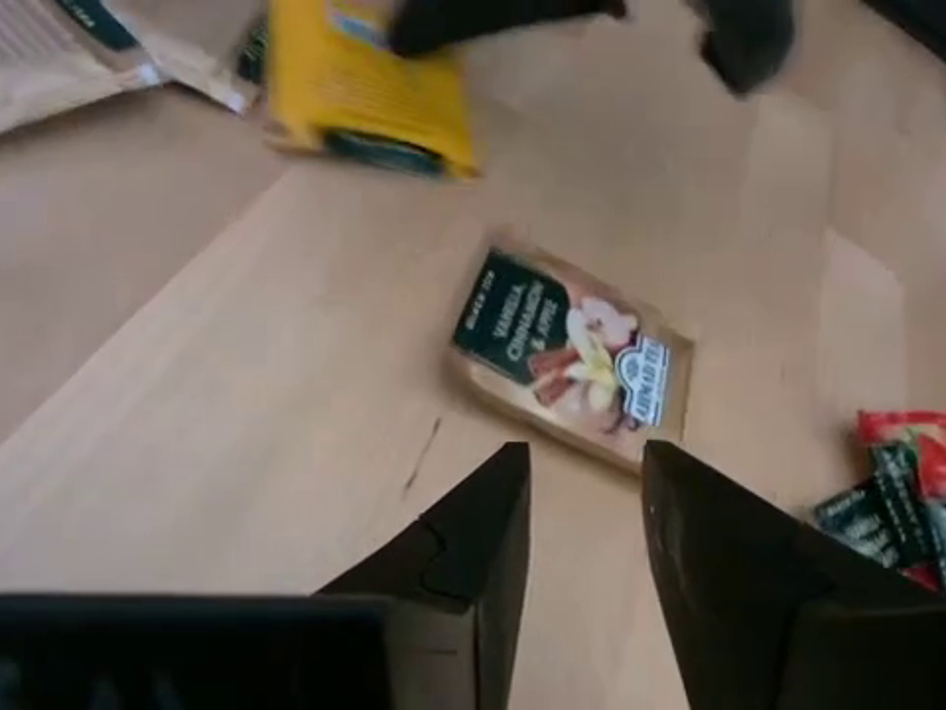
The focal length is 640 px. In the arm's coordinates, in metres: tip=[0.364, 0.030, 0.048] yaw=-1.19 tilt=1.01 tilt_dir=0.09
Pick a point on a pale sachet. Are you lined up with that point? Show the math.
Pale sachet: at (568, 365)
Spot straight below the gripper: (471, 562)
Gap right in the image ≈ 0.025 m
Gap up in the image ≈ 0.061 m
Image right, in the arm's axes = (cos(yaw), sin(yaw)) = (cos(-1.19), sin(-1.19)) = (0.372, -0.928)
Image up, in the arm's axes = (-sin(yaw), cos(yaw)) = (0.928, 0.372)
Move = gap right * image right + gap up * image up = 0.025 * (0.372, -0.928) + 0.061 * (0.928, 0.372) = (0.066, -0.001) m
New position = tip + move = (0.364, 0.030) + (0.066, -0.001) = (0.430, 0.029) m
Length of the move = sqrt(0.066^2 + (-0.001)^2) = 0.066 m
Lined up (within 0.02 m)? 0.066 >= 0.02, so no
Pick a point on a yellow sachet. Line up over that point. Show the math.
Yellow sachet: at (363, 89)
Spot straight below the gripper: (471, 562)
Gap right in the image ≈ -0.050 m
Gap up in the image ≈ 0.136 m
Image right, in the arm's axes = (cos(yaw), sin(yaw)) = (cos(-1.19), sin(-1.19)) = (0.372, -0.928)
Image up, in the arm's axes = (-sin(yaw), cos(yaw)) = (0.928, 0.372)
Move = gap right * image right + gap up * image up = -0.050 * (0.372, -0.928) + 0.136 * (0.928, 0.372) = (0.108, 0.097) m
New position = tip + move = (0.364, 0.030) + (0.108, 0.097) = (0.472, 0.127) m
Length of the move = sqrt(0.108^2 + 0.097^2) = 0.145 m
Lined up before moving (within 0.02 m)? 0.145 >= 0.02, so no
